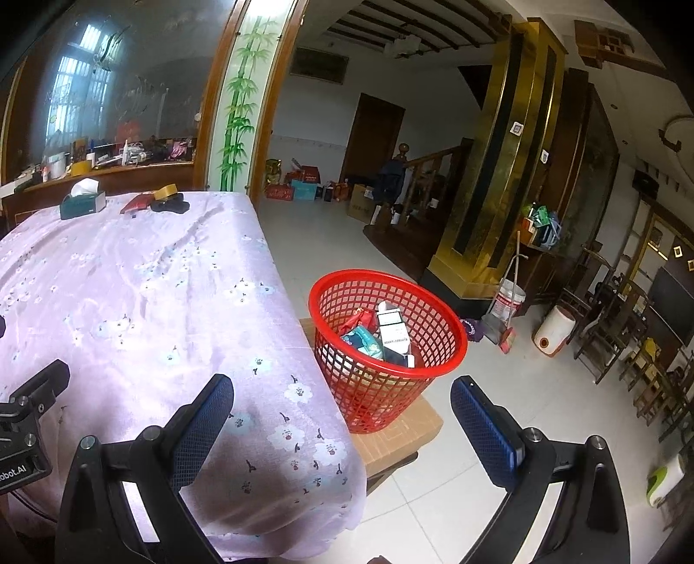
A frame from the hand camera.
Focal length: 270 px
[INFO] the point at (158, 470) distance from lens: 2 inches
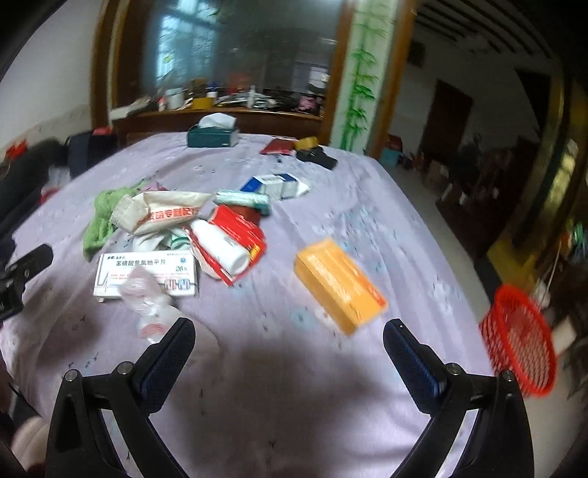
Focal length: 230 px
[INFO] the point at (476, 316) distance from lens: 47 inches
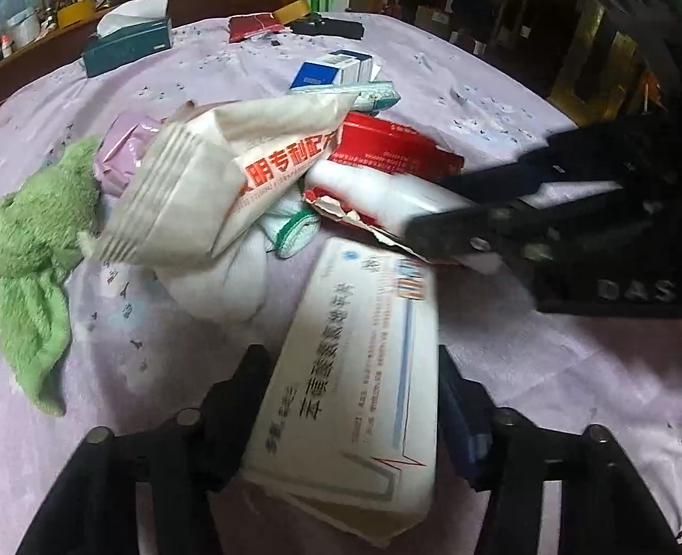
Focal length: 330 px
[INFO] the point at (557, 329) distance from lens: 6 inches
